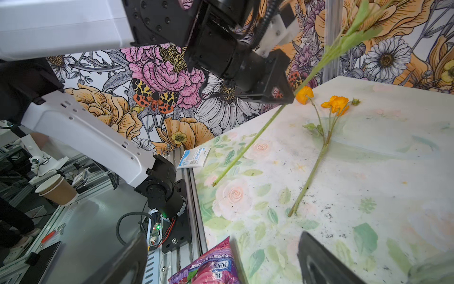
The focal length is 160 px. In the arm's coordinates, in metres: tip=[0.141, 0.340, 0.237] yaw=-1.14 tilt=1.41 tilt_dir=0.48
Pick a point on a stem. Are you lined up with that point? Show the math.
Stem: at (324, 151)
Spot straight below the gripper: below the picture
Error right in the picture: about 0.203 m
Error up in the picture: about 0.280 m
Picture right, in the arm's axes = (cos(yaw), sin(yaw)) = (cos(-1.14), sin(-1.14)) = (0.418, -0.909)
Picture up, in the arm's axes = (-sin(yaw), cos(yaw)) = (0.909, 0.418)
Move = error right * picture right + error up * picture up = 0.203 * (0.418, -0.909) + 0.280 * (0.909, 0.418) = (0.339, -0.067) m
Goal = tip + move = (0.141, 0.340) + (0.339, -0.067) = (0.480, 0.273) m
Length of the move = sqrt(0.339^2 + (-0.067)^2) = 0.346 m
Lined up (within 0.02 m)? 0.346 >= 0.02, so no
